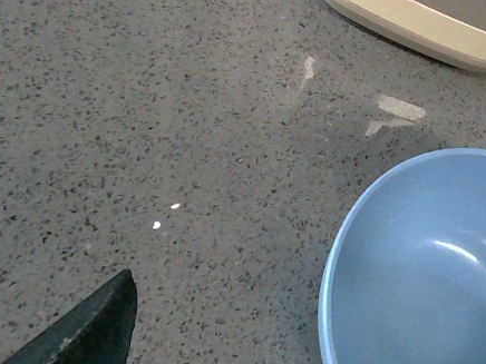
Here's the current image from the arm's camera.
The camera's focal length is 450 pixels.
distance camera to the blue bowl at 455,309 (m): 0.20
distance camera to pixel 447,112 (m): 0.25
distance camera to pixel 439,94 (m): 0.25
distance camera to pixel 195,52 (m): 0.24
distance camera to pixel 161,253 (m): 0.19
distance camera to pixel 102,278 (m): 0.19
